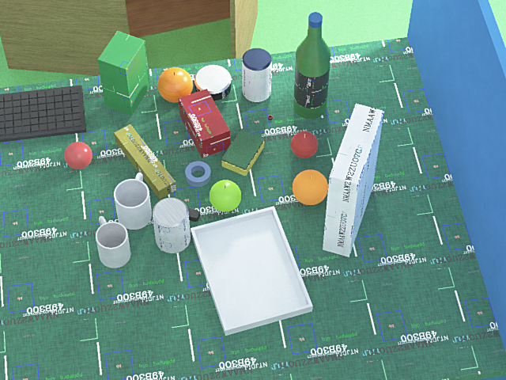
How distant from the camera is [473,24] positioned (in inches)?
93.33

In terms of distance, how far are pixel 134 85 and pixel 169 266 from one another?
1.441ft

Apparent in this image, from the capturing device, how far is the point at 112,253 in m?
2.512

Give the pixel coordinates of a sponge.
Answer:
(243, 152)

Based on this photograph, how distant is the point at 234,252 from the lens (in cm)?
257.7

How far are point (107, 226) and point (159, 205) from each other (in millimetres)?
120

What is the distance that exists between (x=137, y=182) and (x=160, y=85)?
0.935 ft

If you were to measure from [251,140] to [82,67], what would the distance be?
1.245m

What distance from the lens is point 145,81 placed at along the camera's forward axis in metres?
2.785

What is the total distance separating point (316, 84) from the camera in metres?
2.676

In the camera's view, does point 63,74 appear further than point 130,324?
Yes

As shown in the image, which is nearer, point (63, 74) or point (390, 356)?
point (390, 356)

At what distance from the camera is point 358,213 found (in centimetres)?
251.3

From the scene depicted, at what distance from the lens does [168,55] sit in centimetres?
387.9

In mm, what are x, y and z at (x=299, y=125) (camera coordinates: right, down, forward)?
(105, -146, 2769)

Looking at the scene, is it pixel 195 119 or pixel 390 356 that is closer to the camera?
pixel 390 356

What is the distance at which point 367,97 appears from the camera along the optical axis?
2814 millimetres

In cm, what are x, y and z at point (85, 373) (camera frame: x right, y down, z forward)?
(-33.2, 36.4, 242.5)
